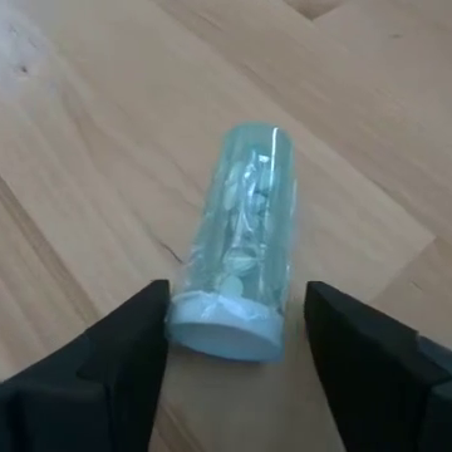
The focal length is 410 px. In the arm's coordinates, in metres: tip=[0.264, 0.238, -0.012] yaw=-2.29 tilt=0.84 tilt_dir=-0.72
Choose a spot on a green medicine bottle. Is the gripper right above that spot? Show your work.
Green medicine bottle: at (241, 239)
Where the gripper would land: (244, 295)
Error right in the image ≈ -0.002 m
Error up in the image ≈ 0.009 m
Image right, in the arm's axes = (cos(yaw), sin(yaw)) = (cos(-2.29), sin(-2.29)) = (-0.659, -0.752)
Image up, in the arm's axes = (-sin(yaw), cos(yaw)) = (0.752, -0.659)
Move = error right × image right + error up × image up = -0.002 × (-0.659, -0.752) + 0.009 × (0.752, -0.659) = (0.008, -0.004) m
Target = tip + move = (0.264, 0.238) + (0.008, -0.004) = (0.272, 0.234) m
Distance to move = √(0.008² + (-0.004)²) = 0.009 m
Lined up (within 0.02 m)? 0.009 < 0.02, so yes
